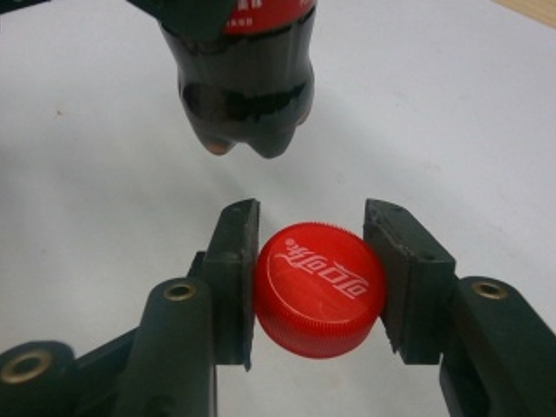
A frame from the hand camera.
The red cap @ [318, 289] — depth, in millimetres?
~81 millimetres

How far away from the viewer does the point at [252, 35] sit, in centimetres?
~12.3 centimetres

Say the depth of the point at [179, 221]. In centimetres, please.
~23.8 centimetres

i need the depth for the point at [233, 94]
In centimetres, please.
~14.4 centimetres

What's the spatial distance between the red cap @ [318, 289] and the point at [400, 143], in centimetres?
~21.4 centimetres

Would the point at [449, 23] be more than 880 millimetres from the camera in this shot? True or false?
False

